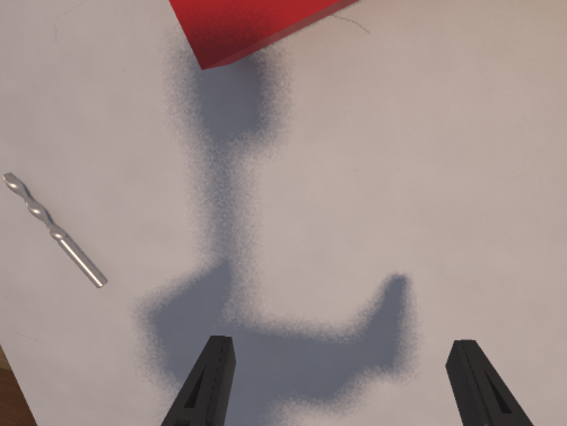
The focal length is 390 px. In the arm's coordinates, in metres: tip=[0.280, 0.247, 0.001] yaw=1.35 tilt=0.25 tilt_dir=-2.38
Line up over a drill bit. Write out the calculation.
Drill bit: at (57, 232)
Going straight down, the gripper lands at: (362, 259)
Gap right in the image ≈ -0.159 m
Gap up in the image ≈ -0.005 m, ignoring height (the point only appears above the landing spot because of the viewpoint)
Image right, in the arm's axes = (cos(yaw), sin(yaw)) = (cos(1.35), sin(1.35)) = (0.219, 0.976)
Image up, in the arm's axes = (-sin(yaw), cos(yaw)) = (-0.976, 0.219)
Move = gap right × image right + gap up × image up = -0.159 × (0.219, 0.976) + (-0.005) × (-0.976, 0.219) = (-0.030, -0.156) m
New position = tip + move = (0.280, 0.247) + (-0.030, -0.156) = (0.250, 0.091) m
Distance to move = √((-0.030)² + (-0.156)²) = 0.159 m
Lined up already (within 0.02 m)? 0.159 ≥ 0.02, so no
